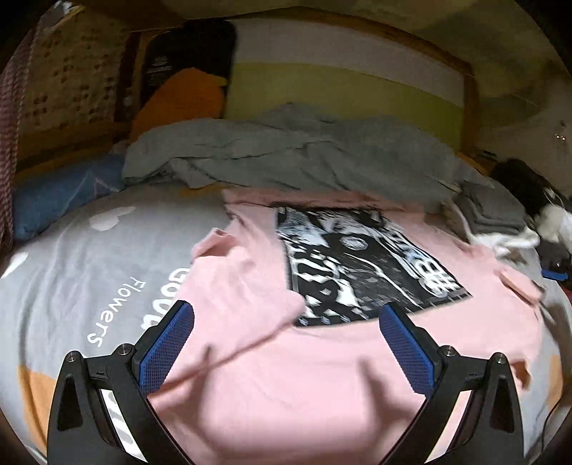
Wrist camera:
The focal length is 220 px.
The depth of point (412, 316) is 18.1 centimeters.
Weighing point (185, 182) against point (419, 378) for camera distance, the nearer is point (419, 378).
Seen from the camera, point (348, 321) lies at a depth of 17.7 centimeters.
